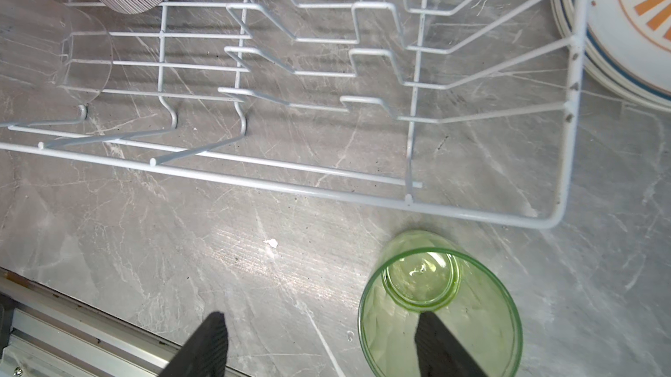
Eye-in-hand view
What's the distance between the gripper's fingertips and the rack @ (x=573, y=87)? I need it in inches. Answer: Roughly 5.2 in.
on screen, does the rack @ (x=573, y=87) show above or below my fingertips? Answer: Above.
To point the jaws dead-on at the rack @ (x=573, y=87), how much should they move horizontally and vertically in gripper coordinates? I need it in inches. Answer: Right by 4.1 in, up by 2.3 in.
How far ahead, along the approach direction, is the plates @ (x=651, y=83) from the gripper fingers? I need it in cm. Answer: Roughly 11.7 cm.
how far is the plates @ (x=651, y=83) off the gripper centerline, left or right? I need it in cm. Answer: Right by 20.3 cm.
